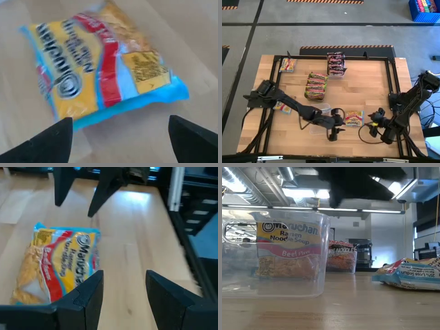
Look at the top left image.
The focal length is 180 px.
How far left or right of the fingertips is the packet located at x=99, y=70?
1.5 cm to the left
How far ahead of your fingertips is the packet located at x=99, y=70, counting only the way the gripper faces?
Roughly 5.4 cm
